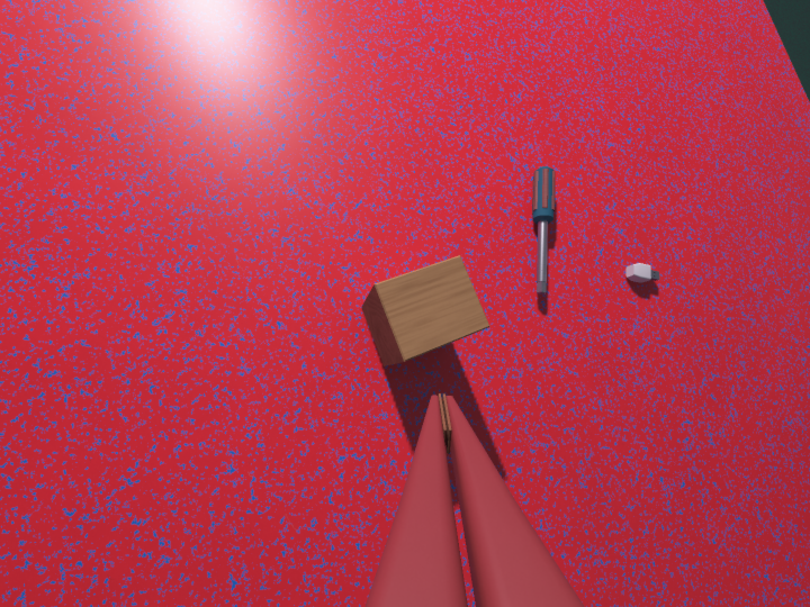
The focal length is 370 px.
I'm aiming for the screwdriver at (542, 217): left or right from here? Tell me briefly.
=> right
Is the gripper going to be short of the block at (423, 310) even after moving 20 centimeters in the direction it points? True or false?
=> False.
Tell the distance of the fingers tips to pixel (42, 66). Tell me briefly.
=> Around 38.1 centimeters to pixel (42, 66).
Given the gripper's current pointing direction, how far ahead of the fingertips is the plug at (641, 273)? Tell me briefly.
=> Approximately 21.9 centimeters.
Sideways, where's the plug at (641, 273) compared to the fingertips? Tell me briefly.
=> About 20.5 centimeters to the right.
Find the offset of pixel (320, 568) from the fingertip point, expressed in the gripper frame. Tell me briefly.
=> Estimate: 7.0 centimeters to the left, 17.4 centimeters down and 6.4 centimeters forward.
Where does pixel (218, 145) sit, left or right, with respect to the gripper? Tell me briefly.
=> Going by the photo, left.
